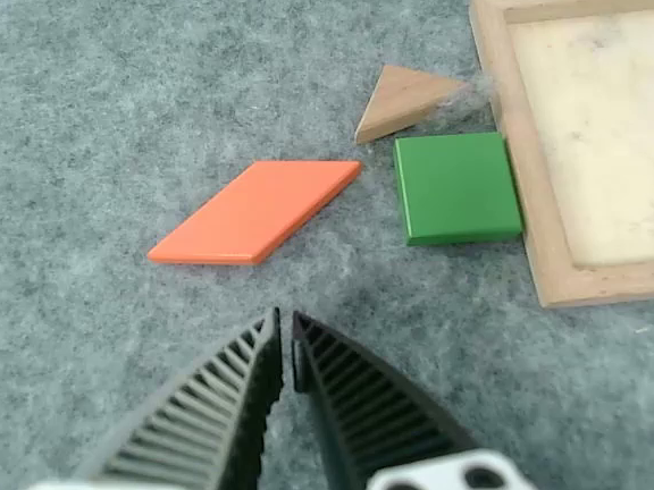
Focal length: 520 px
Comparing the spot at column 386, row 389 and the spot at column 615, row 74, the smaller distance from the camera belongs to the spot at column 386, row 389.
As the crow flies, the spot at column 615, row 74 to the green square near column 455, row 187 is 75mm.
The image puts the tan triangle near column 404, row 99 at a depth of 173mm.
The camera is separated from the green square near column 455, row 187 by 155mm.
